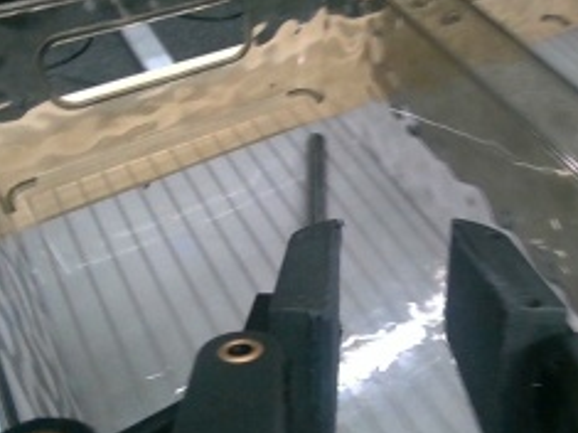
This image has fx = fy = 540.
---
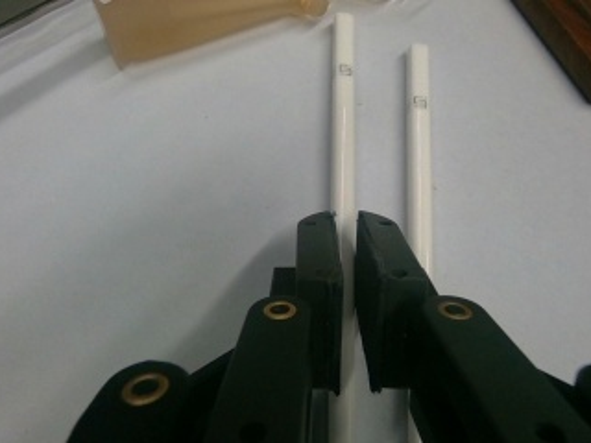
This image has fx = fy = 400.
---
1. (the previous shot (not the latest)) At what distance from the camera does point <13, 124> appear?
21.4 cm.
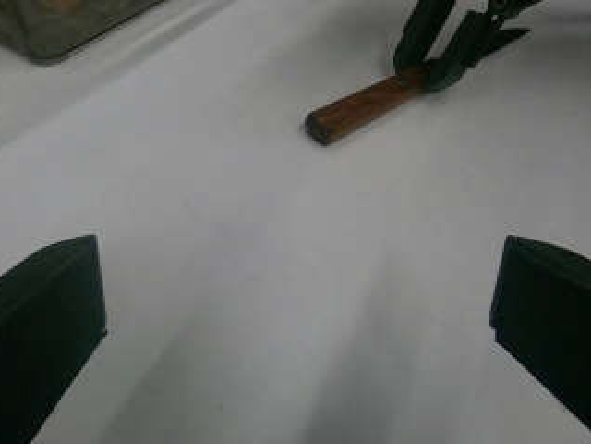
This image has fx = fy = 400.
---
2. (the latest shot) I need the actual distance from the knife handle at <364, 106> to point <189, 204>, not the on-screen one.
9.9 cm.
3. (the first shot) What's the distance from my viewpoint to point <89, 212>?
22.8 cm.
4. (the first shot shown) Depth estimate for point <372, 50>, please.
21.9 cm.
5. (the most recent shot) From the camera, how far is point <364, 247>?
15.9 cm.
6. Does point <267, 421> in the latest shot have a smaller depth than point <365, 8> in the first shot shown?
Yes.
